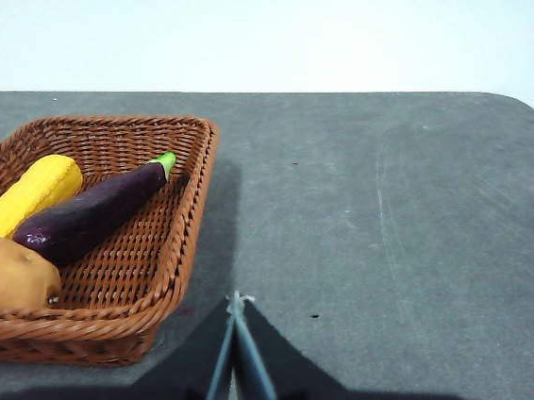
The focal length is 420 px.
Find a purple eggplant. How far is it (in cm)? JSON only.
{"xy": [63, 231], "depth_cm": 29.4}
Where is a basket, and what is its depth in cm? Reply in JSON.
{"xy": [128, 283], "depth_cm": 30.6}
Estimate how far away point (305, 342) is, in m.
0.27
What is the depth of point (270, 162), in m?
0.49
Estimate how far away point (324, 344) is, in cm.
27.2
